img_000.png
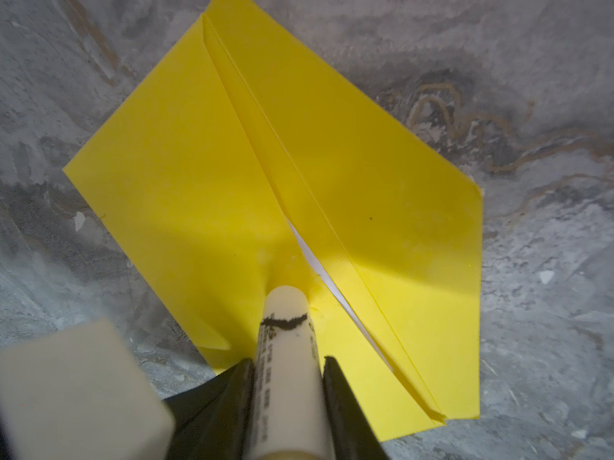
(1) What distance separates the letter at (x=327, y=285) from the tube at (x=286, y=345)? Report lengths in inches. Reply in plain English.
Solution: Roughly 1.9 in.
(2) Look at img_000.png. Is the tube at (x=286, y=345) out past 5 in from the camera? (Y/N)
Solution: N
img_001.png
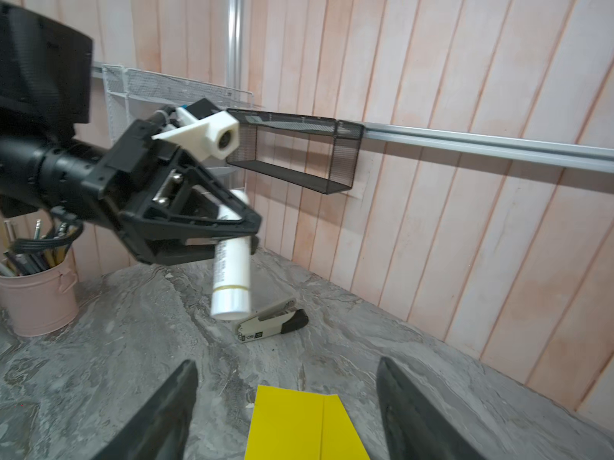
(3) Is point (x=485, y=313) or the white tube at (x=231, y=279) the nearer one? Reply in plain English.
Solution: I'd say the white tube at (x=231, y=279).
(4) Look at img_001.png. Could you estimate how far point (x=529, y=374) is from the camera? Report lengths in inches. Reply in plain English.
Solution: It's about 20.1 in away.
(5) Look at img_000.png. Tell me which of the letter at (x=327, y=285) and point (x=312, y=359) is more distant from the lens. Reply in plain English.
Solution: The letter at (x=327, y=285) is farther.
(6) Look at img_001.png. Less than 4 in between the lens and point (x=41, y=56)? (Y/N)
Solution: N
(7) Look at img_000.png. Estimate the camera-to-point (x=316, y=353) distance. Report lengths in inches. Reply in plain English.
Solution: 3.6 in, roughly.
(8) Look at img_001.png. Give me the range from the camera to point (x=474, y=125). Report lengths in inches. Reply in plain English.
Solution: I'd say 19.3 in.
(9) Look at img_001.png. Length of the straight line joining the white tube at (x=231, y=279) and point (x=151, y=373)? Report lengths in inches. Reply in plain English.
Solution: Straight line: 13.9 in.
